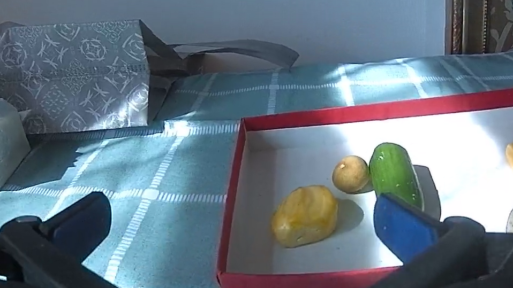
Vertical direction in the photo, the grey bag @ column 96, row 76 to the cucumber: down.
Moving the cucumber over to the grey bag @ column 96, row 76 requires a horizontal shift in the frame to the left.
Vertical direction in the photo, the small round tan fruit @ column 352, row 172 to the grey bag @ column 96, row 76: up.
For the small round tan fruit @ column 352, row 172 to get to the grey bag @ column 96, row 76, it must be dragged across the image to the left.
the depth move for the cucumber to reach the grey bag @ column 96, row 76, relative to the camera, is farther
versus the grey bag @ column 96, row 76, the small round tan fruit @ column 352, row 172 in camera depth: closer
